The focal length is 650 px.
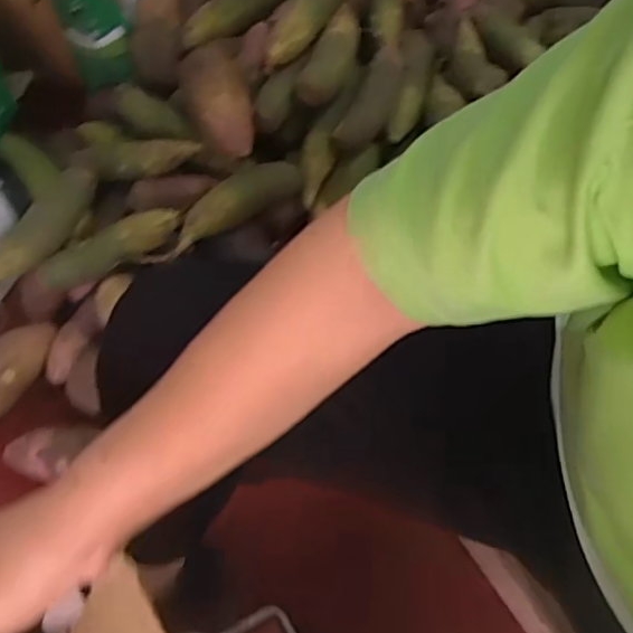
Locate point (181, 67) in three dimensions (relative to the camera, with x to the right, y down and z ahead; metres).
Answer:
(-0.176, -0.327, 0.822)

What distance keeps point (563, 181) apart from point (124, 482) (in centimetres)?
23.0

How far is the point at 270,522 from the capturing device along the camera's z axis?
2.264 ft

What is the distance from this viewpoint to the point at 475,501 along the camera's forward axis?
0.463m

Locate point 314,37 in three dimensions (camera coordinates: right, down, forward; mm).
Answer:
(-2, -380, 852)

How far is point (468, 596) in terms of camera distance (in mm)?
700

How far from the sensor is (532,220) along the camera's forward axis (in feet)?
0.790

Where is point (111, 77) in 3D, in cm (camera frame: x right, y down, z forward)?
(-33.2, -38.9, 101.9)

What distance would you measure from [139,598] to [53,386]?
0.555 meters

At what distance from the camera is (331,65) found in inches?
33.61

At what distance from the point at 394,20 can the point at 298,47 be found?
20.5 centimetres

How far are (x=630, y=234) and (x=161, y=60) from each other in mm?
879

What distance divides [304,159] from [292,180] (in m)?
0.035

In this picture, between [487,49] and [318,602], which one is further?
[487,49]

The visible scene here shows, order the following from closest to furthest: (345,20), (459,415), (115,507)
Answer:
(115,507) < (459,415) < (345,20)

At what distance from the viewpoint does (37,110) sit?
107.7cm

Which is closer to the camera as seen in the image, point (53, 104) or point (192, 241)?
point (192, 241)

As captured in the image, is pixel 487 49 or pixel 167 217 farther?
pixel 487 49

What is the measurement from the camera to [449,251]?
268 millimetres

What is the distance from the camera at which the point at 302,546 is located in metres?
0.698

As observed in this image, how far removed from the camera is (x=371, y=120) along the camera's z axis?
2.795ft

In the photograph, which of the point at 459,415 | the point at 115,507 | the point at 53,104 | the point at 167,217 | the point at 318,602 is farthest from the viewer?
the point at 53,104

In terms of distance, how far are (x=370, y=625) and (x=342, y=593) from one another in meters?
0.041
